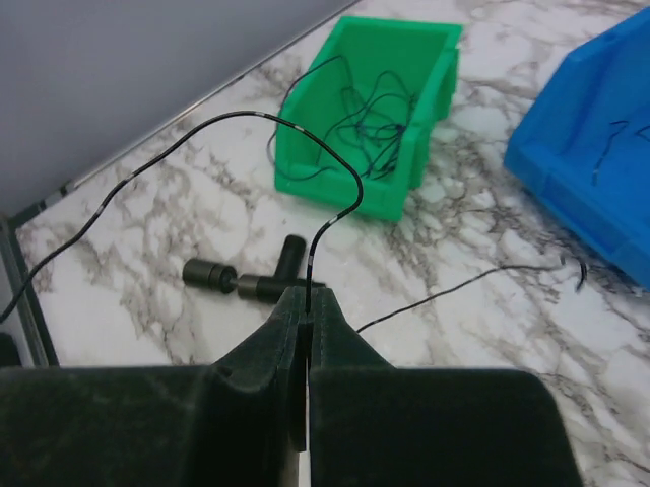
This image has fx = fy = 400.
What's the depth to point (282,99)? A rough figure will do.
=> I'd estimate 47 centimetres.
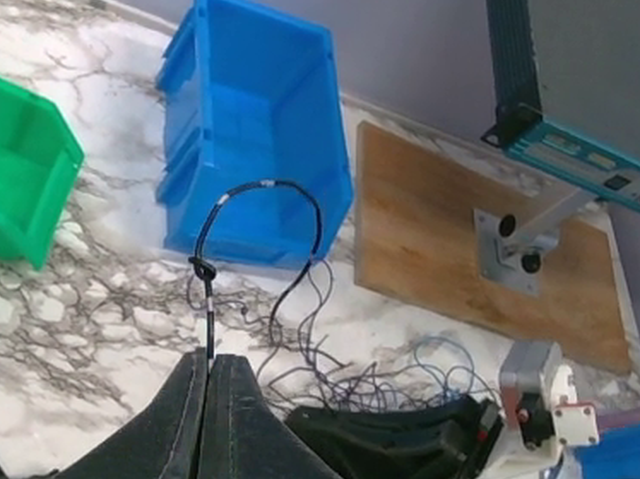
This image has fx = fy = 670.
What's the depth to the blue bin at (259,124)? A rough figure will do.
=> I'd estimate 75 centimetres.
